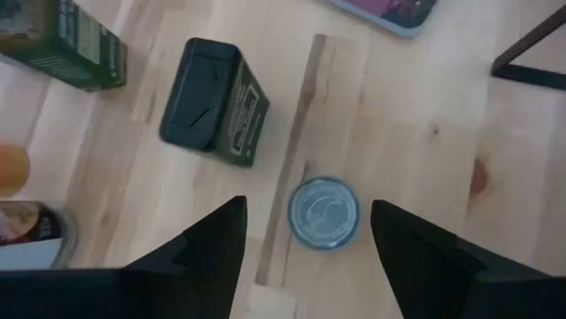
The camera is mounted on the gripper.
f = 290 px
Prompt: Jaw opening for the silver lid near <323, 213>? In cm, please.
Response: 4.8

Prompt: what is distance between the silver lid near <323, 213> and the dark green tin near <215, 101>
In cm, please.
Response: 10.6

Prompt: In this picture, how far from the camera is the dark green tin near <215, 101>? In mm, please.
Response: 137

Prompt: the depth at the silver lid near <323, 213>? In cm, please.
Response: 19.6

